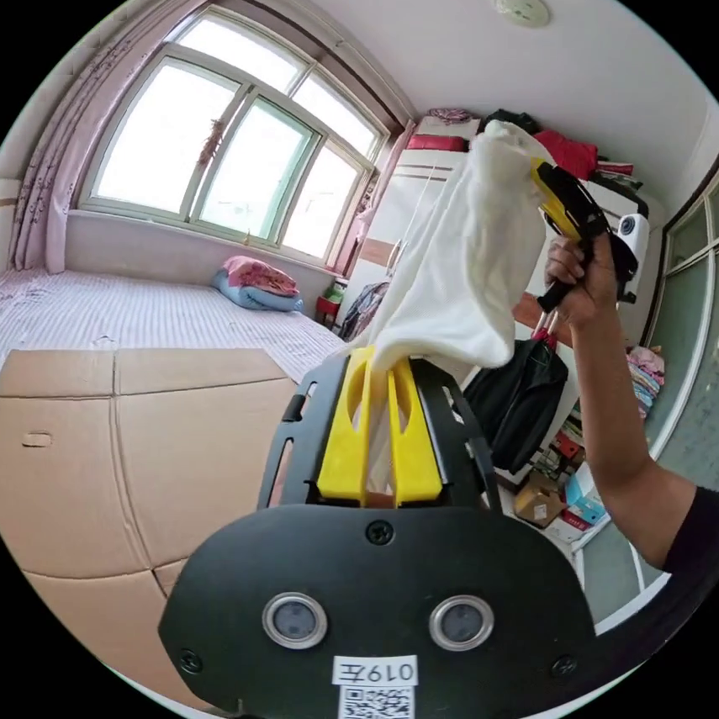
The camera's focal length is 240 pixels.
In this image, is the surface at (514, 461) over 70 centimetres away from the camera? Yes.
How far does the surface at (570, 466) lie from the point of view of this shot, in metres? The camera is 1.438 metres from the surface at (570, 466).
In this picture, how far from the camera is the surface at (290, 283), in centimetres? Roughly 187.3 centimetres from the viewpoint.
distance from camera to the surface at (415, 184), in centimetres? About 199.7 centimetres.
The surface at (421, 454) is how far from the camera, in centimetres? 7.2 centimetres, roughly.
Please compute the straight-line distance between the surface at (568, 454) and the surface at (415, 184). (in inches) Somewhere around 116.9 inches.
